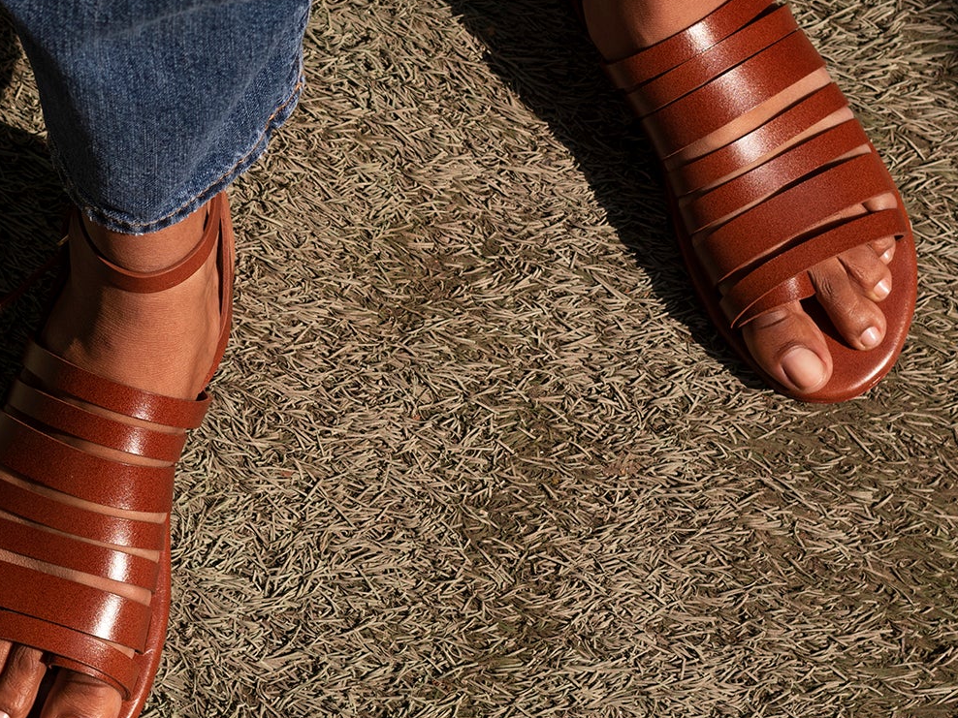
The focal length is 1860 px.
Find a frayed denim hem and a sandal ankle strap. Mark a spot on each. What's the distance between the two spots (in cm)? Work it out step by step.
Frayed denim hem: at (201, 194), depth: about 70.0 cm
Sandal ankle strap: at (157, 274), depth: about 72.7 cm
Offset in the image plane: about 3.8 cm
Depth offset = 72.7 - 70.0 = 2.7 cm
Total distance = sqrt(offset in the image plane^2 + depth offset^2) = sqrt(3.8^2 + 2.7^2) = 4.7 cm
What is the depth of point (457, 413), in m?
0.825
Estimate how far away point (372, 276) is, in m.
0.847
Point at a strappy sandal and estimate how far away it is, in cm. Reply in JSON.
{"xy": [73, 530], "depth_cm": 75.5}
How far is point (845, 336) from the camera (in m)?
0.822
